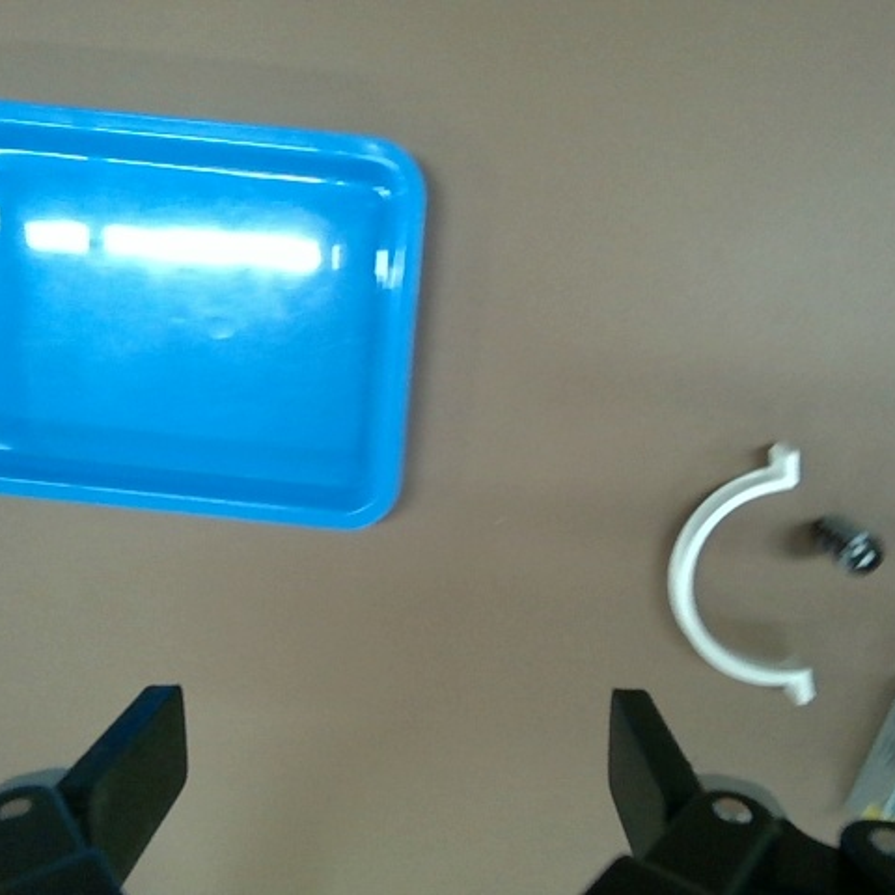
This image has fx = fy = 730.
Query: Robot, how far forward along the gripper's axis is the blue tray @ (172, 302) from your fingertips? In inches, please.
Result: 14.1 inches in the pointing direction.
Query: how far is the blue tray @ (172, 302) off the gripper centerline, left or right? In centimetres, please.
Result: I'd say 18.1 centimetres left.
